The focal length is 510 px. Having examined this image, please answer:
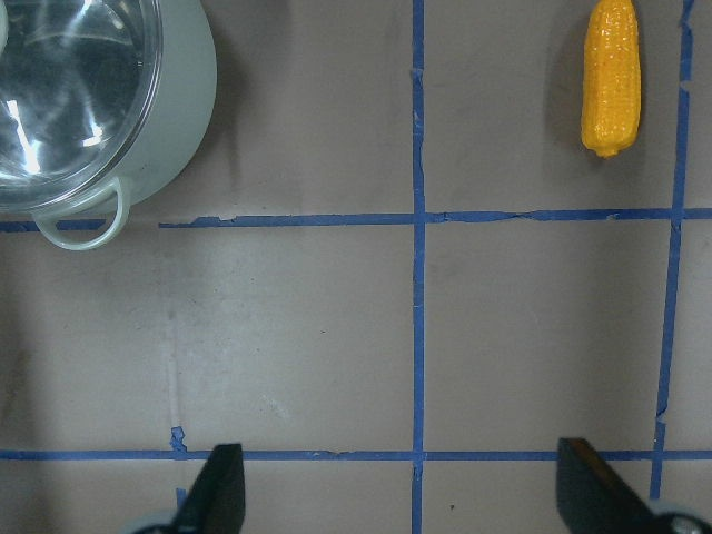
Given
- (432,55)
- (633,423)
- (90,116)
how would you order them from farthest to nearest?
(633,423)
(432,55)
(90,116)

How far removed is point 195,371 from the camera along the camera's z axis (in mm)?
510

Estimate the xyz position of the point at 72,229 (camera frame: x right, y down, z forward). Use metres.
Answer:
(-0.280, -0.033, 0.496)

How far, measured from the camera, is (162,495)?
531 mm

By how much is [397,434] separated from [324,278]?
172 mm

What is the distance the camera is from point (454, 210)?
1.570 ft

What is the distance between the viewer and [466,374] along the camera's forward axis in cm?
50.0

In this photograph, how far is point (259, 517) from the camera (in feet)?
1.74

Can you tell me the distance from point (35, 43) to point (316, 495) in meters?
0.48

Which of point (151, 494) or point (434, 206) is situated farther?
point (151, 494)

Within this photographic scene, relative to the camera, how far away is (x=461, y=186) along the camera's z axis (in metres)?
0.47

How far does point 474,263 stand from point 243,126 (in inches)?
9.85

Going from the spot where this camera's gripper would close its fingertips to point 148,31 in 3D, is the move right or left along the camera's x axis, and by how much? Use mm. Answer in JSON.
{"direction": "left", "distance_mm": 154}

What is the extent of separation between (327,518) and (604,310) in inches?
13.59

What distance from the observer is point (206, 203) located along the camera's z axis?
48.6 centimetres

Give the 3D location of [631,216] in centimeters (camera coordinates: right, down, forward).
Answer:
(24.7, -4.3, 47.3)

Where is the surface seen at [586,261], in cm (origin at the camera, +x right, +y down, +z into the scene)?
(20.9, -0.1, 48.0)

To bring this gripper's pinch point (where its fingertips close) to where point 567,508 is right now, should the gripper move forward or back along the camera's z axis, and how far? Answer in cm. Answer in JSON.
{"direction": "back", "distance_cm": 2.2}

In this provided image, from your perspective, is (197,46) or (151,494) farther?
(151,494)

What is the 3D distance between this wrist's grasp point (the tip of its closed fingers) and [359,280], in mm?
335

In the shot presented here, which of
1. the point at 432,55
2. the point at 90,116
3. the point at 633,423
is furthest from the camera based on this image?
the point at 633,423

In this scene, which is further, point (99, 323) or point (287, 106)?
point (99, 323)

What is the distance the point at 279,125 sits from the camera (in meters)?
0.47

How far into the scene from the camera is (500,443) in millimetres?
509

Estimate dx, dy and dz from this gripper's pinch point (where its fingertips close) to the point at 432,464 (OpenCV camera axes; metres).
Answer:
(0.059, 0.141, 0.355)

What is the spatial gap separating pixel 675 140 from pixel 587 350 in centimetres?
20.8

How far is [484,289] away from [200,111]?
0.30m
